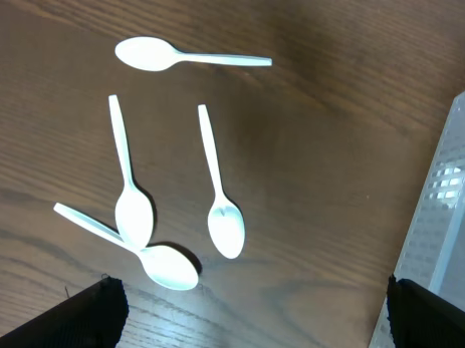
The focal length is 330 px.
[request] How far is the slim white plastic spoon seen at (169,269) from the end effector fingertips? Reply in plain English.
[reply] The distance from the fingertips to the slim white plastic spoon seen at (169,269) is 26.3 cm.
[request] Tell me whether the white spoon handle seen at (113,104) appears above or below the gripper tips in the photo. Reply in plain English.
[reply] In the photo, the white spoon handle seen at (113,104) is above the gripper tips.
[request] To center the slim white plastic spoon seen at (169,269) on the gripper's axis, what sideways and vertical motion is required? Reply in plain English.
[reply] In the tool frame, pointing the fingers straight at the slim white plastic spoon seen at (169,269) calls for a shift of 8.8 cm to the left and 15.9 cm down.
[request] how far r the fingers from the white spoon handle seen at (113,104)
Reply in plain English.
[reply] The Euclidean distance from the gripper fingertips to the white spoon handle seen at (113,104) is 32.1 cm.
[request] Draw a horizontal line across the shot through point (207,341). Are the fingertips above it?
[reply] Yes.
